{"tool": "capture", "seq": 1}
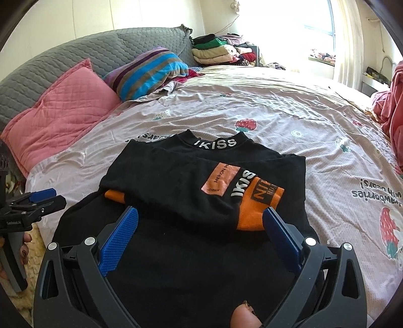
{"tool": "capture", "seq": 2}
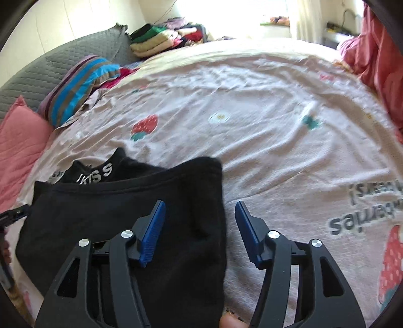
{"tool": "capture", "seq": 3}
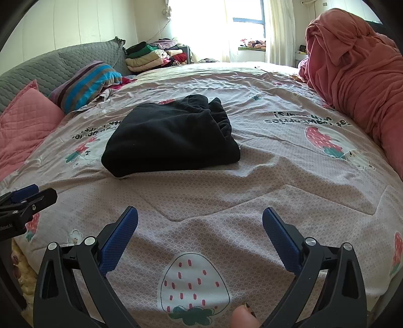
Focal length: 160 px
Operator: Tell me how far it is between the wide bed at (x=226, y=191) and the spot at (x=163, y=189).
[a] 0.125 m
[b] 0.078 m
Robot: b
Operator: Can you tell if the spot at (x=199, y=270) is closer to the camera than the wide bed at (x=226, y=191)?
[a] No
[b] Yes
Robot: b
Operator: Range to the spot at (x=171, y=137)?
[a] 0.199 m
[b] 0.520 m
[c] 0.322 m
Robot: a
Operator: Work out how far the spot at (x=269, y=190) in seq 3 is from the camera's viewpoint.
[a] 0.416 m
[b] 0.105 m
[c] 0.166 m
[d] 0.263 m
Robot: c
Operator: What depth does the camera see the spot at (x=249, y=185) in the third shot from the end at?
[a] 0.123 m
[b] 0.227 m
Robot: b
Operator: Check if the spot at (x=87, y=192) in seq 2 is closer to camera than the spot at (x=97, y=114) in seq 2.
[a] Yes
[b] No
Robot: a
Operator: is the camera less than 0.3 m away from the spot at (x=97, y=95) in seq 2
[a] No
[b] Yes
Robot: a
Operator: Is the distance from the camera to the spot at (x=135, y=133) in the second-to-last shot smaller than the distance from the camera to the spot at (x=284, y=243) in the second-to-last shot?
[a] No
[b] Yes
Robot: a
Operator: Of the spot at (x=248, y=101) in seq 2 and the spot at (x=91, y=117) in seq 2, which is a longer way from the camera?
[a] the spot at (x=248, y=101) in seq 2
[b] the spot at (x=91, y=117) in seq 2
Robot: b
